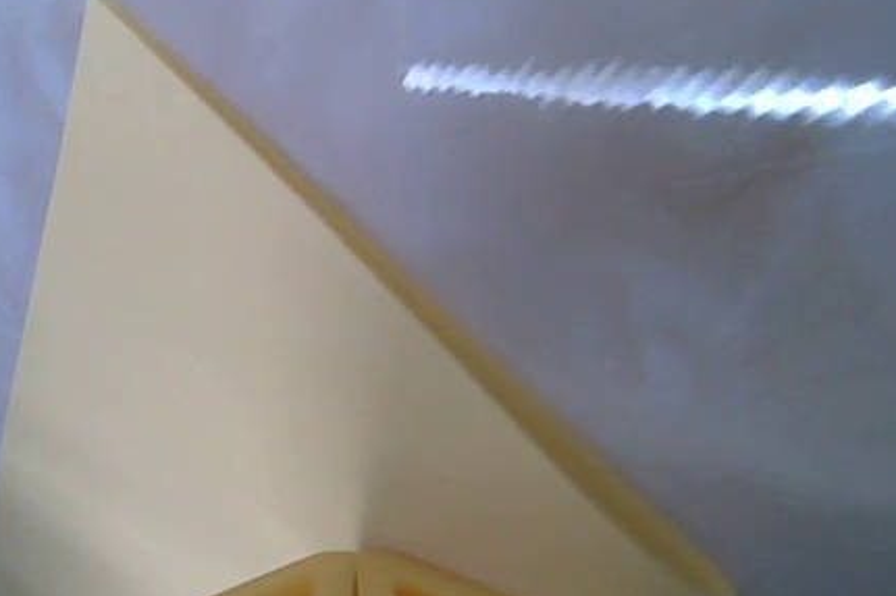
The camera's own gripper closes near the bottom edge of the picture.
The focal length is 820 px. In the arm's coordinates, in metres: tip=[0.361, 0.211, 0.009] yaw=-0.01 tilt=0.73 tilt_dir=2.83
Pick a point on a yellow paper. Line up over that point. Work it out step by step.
Yellow paper: at (231, 418)
Spot straight below the gripper: (368, 585)
Gap right in the picture ≈ -0.022 m
Gap up in the picture ≈ 0.015 m
Picture right, in the arm's axes = (cos(yaw), sin(yaw)) = (cos(-0.01), sin(-0.01)) = (1.000, -0.010)
Picture up, in the arm's axes = (-sin(yaw), cos(yaw)) = (0.010, 1.000)
Move = gap right × picture right + gap up × picture up = -0.022 × (1.000, -0.010) + 0.015 × (0.010, 1.000) = (-0.022, 0.015) m
Target = tip + move = (0.361, 0.211) + (-0.022, 0.015) = (0.339, 0.226) m
Length of the move = √((-0.022)² + 0.015²) = 0.027 m
Lined up to begin with (within 0.02 m)? 0.027 ≥ 0.02, so no
